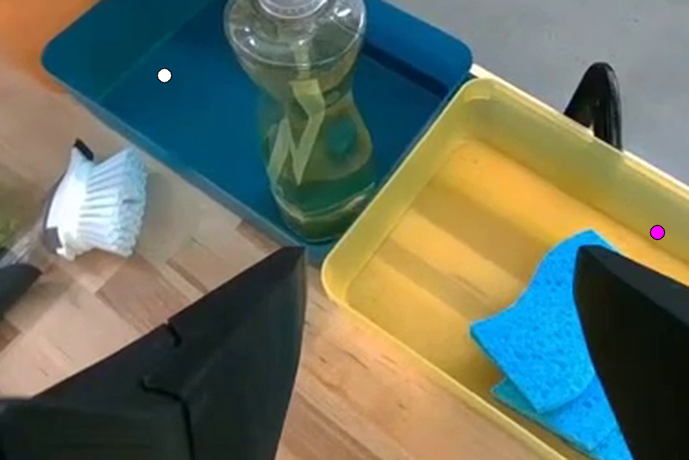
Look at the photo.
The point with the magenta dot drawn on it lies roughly 35.3 cm from the fingertips.
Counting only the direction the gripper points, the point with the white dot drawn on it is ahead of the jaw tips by 37.9 cm.
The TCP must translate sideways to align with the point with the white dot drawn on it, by 19.9 cm left.
